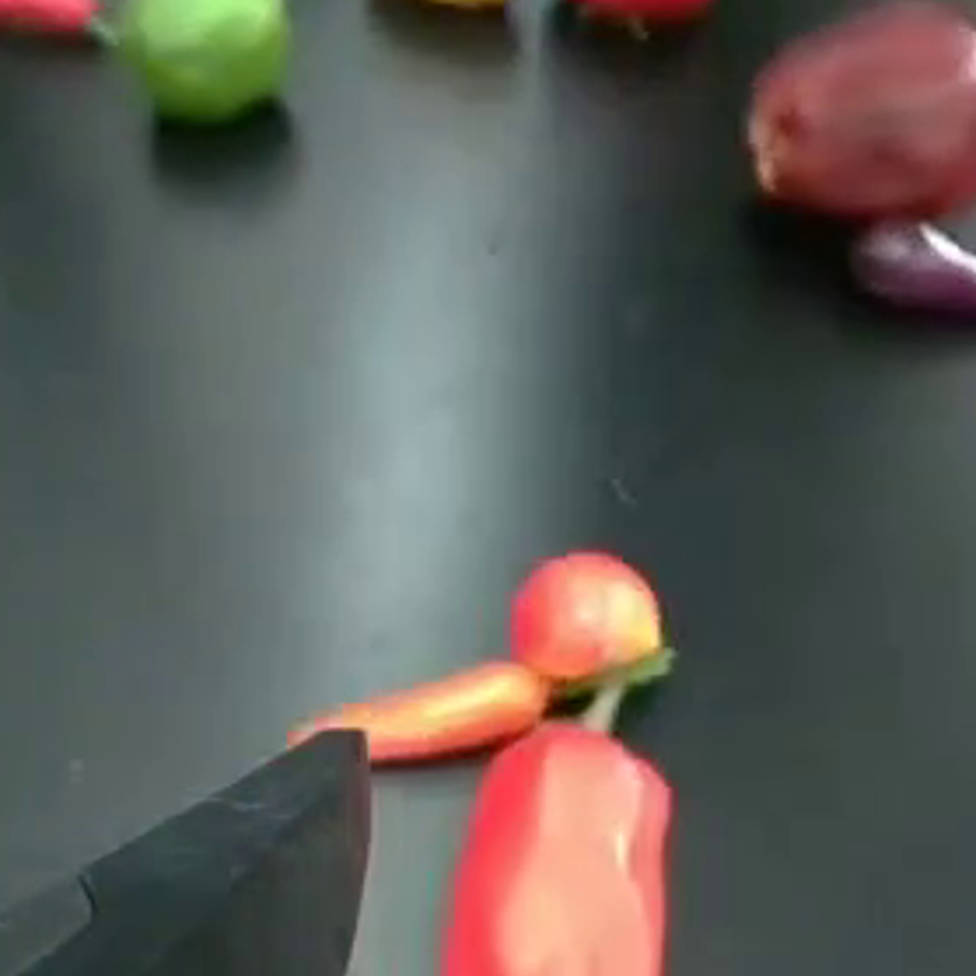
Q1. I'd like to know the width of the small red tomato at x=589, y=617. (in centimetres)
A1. 3.2 centimetres

